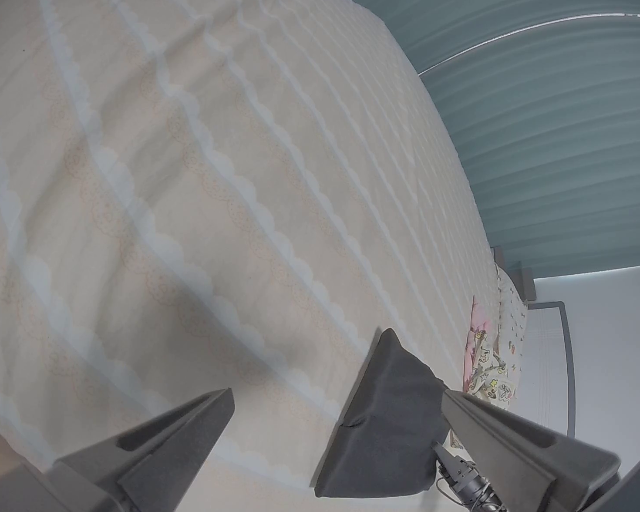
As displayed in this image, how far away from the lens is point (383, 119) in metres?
0.398

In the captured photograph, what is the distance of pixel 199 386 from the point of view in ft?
0.400

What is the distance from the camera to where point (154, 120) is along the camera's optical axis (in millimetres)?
134

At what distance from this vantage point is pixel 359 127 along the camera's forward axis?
326 millimetres

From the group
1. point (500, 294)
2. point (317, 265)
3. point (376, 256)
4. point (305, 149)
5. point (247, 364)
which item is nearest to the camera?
point (247, 364)

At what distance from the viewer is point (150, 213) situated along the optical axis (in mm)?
126

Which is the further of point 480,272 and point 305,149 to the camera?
point 480,272

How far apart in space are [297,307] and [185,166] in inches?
5.51

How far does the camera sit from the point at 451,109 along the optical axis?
1.119 meters

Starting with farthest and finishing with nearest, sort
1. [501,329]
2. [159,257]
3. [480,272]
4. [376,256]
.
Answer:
[501,329]
[480,272]
[376,256]
[159,257]

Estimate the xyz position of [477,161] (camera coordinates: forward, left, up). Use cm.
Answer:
(120.9, -98.7, 63.7)

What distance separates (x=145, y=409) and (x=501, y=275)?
1624 mm

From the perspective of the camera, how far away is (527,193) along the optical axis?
112.1 cm

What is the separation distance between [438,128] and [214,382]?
105.9 cm

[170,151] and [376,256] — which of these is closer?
[170,151]

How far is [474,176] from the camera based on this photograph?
1.277 meters

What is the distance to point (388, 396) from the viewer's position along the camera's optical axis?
0.218 meters

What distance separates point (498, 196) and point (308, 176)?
162.1cm

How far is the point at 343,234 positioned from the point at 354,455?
0.237 meters

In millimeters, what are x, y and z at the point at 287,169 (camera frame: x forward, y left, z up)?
(212, 31, 83)

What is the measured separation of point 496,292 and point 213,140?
4.650 ft

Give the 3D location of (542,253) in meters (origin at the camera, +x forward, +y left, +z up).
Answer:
(1.267, -1.694, 0.078)

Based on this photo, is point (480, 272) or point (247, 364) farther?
point (480, 272)
